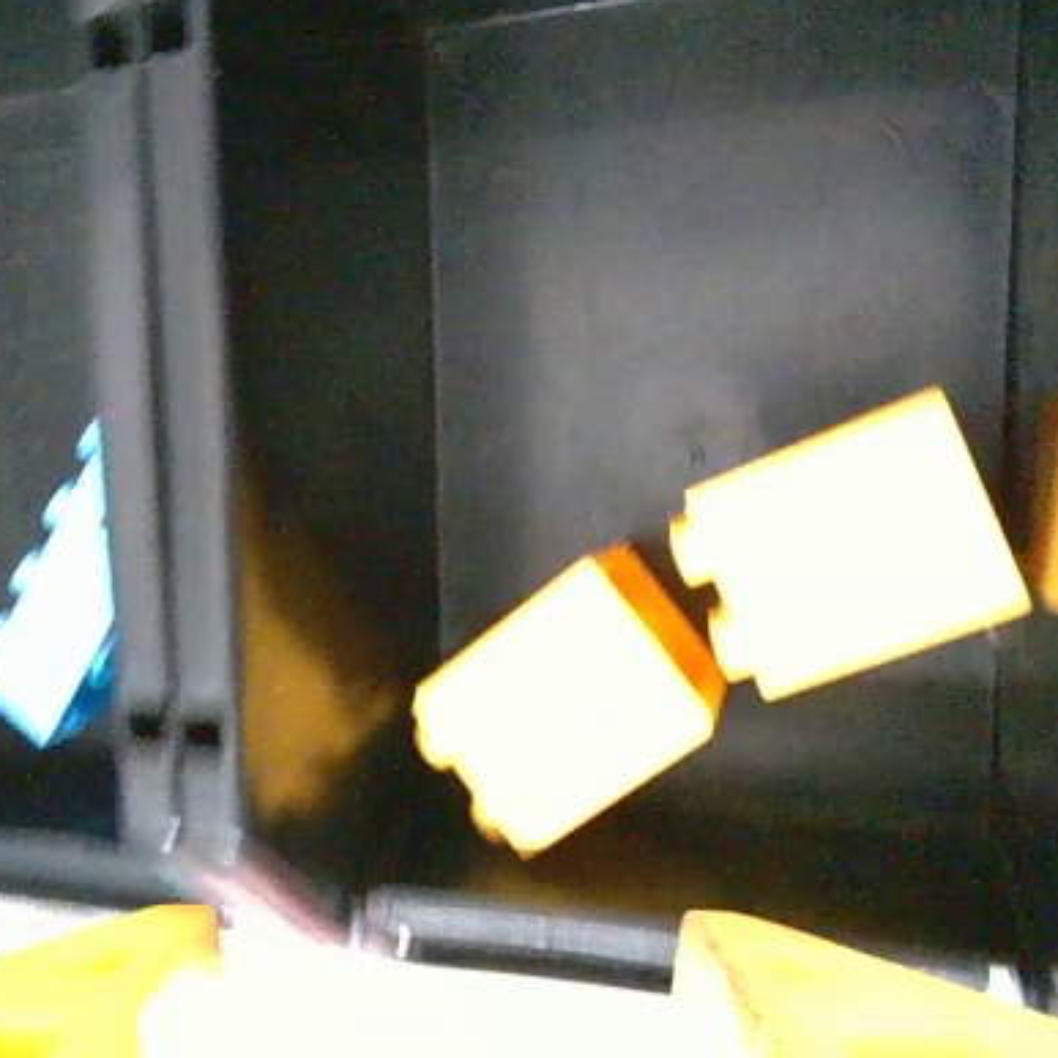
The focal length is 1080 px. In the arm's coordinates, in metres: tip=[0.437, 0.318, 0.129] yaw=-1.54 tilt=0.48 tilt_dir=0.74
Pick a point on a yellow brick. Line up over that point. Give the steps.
Yellow brick: pixel (591, 687)
Spot straight below the gripper: (613, 739)
Error right in the picture ≈ -0.004 m
Error up in the picture ≈ 0.008 m
Picture right, in the arm's axes = (cos(yaw), sin(yaw)) = (cos(-1.54), sin(-1.54)) = (0.031, -1.000)
Picture up, in the arm's axes = (-sin(yaw), cos(yaw)) = (1.000, 0.031)
Move = error right · picture right + error up · picture up = -0.004 · (0.031, -1.000) + 0.008 · (1.000, 0.031) = (0.008, 0.004) m
New position = tip + move = (0.437, 0.318) + (0.008, 0.004) = (0.445, 0.322) m
Length of the move = √(0.008² + 0.004²) = 0.009 m
Lined up to begin with (within 0.02 m)? 0.009 < 0.02, so yes
